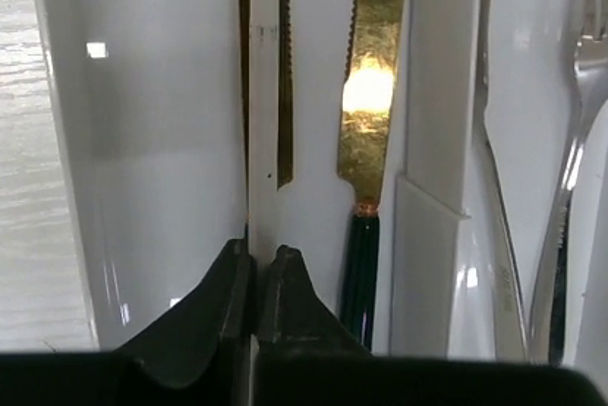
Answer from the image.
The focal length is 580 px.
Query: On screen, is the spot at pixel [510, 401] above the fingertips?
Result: No.
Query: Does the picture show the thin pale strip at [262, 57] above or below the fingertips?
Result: The thin pale strip at [262, 57] appears above the fingertips in the picture.
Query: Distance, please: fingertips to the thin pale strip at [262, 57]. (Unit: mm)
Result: 59 mm, roughly.
